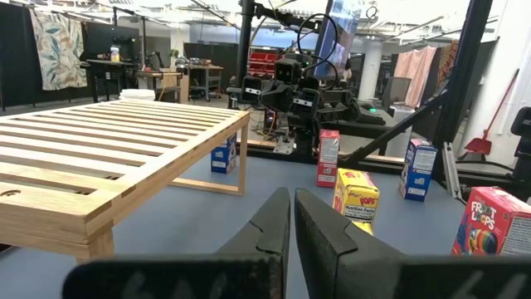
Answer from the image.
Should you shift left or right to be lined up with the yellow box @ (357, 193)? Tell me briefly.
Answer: Right, that's it.
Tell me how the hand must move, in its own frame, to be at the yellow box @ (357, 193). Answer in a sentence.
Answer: Go 3.7 in to the right, 3.9 in down and 7.3 in forward.
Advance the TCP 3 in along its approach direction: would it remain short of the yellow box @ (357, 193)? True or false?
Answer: true
